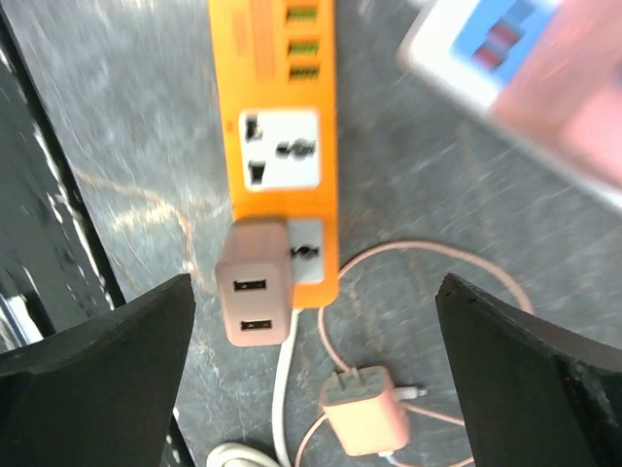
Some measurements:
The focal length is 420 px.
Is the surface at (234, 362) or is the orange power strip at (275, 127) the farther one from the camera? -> the surface at (234, 362)
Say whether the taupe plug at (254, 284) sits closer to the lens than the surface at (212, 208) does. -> yes
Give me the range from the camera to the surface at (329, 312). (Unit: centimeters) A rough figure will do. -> approximately 25 cm
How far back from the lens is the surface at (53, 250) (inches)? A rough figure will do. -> approximately 9 in
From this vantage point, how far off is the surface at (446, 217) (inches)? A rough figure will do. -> approximately 9 in
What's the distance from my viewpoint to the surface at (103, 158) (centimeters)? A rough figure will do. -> approximately 22 cm
